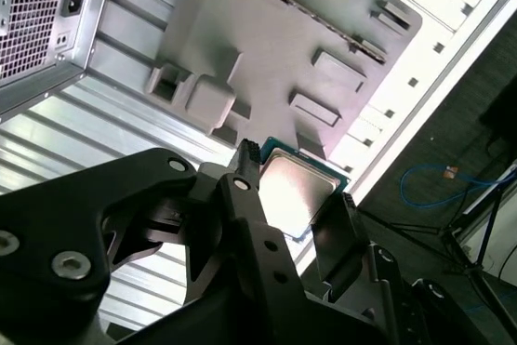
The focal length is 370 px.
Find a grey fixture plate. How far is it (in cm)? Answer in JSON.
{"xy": [288, 80], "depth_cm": 38.6}
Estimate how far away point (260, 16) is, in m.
0.353
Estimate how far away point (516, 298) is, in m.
1.734
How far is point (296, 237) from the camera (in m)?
0.159
